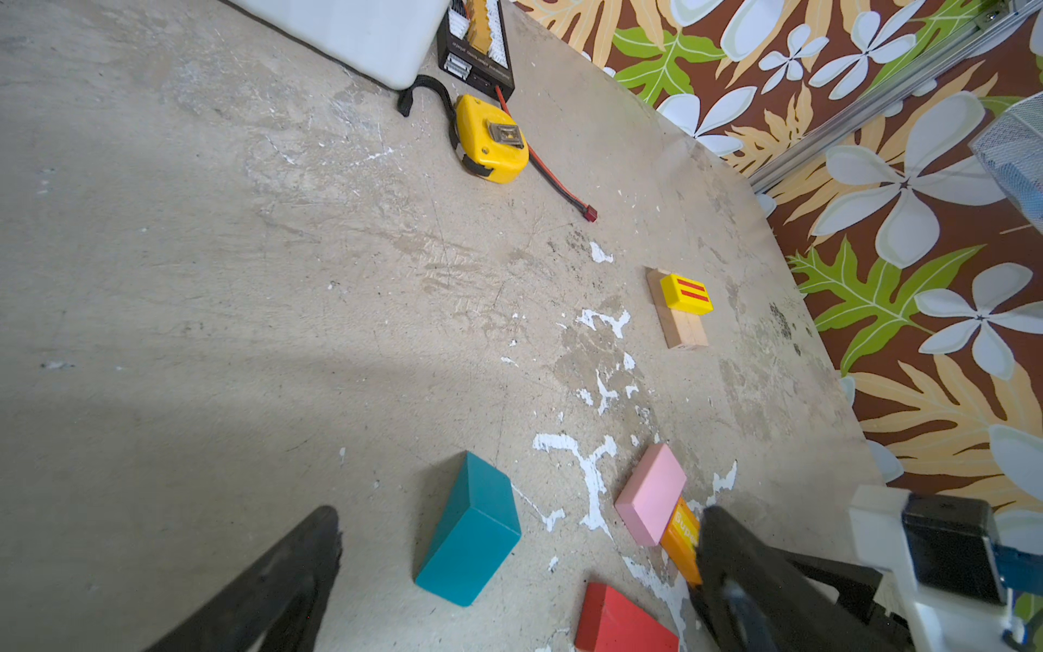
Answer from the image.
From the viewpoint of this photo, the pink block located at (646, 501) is 9 inches away.
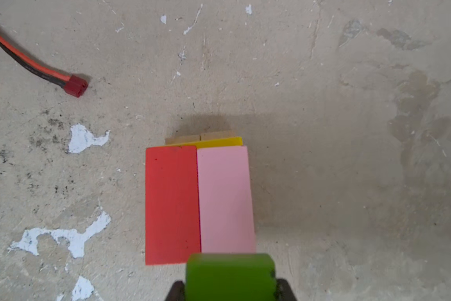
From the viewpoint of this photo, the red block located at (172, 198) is 6 inches away.
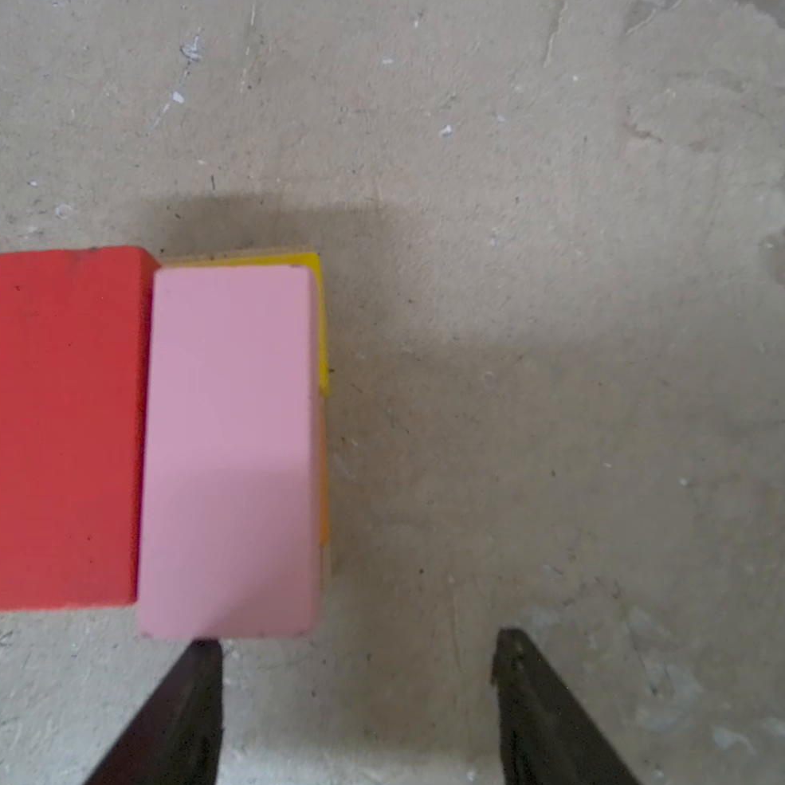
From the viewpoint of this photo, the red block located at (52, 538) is 4 inches away.
